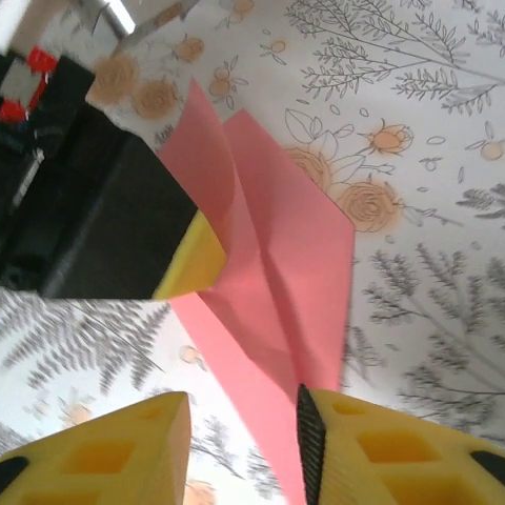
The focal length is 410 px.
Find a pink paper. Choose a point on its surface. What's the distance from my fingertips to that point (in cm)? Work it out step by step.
Where the fingertips would meet: pixel (247, 408), depth ≈ 9.3 cm
Pink paper: pixel (265, 328), depth ≈ 20.0 cm
Ahead = object depth - fingertip depth = 20.0 - 9.3 = 10.7 cm
Right of the fingertips ≈ 1.0 cm
Down from the fingertips ≈ 0.2 cm
Distance = √(ahead² + right² + down²) = √(10.7² + 1.0² + 0.2²) = 10.7 cm
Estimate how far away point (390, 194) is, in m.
0.204
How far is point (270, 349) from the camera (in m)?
0.196
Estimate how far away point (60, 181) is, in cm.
12.7
